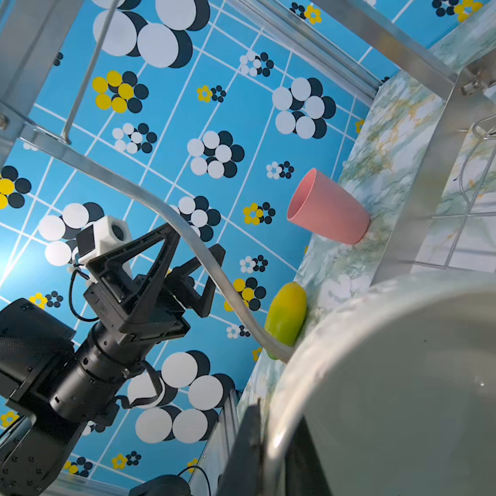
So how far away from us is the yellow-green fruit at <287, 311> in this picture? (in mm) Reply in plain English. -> The depth is 468 millimetres.
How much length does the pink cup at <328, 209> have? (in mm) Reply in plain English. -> Around 122 millimetres, longest side.
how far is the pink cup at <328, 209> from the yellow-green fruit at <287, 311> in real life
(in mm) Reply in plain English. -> My estimate is 166 millimetres.
